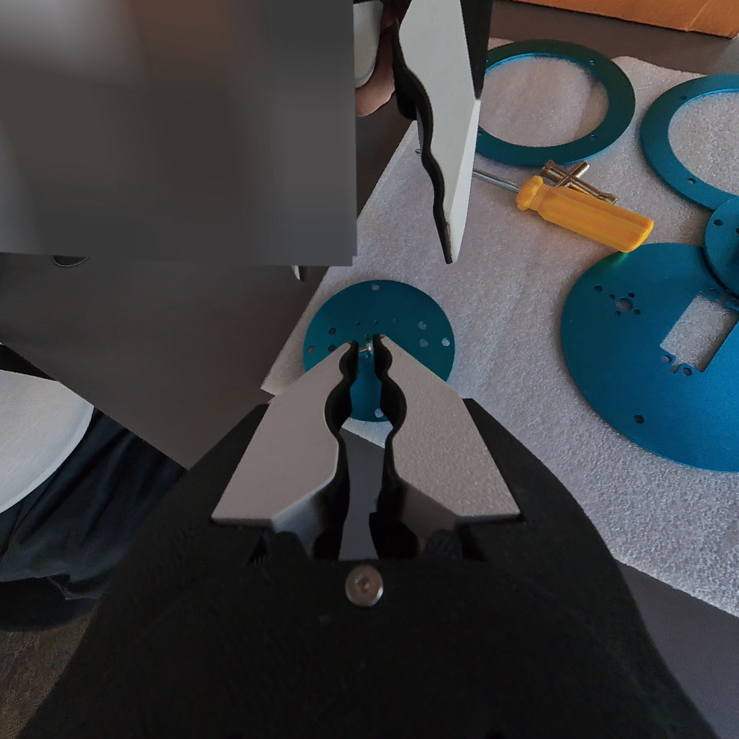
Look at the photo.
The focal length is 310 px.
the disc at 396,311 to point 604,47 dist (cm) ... 27
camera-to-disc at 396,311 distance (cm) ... 17
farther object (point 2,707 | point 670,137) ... point 2,707
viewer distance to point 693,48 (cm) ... 22
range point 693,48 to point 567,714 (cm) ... 39
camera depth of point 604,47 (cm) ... 23
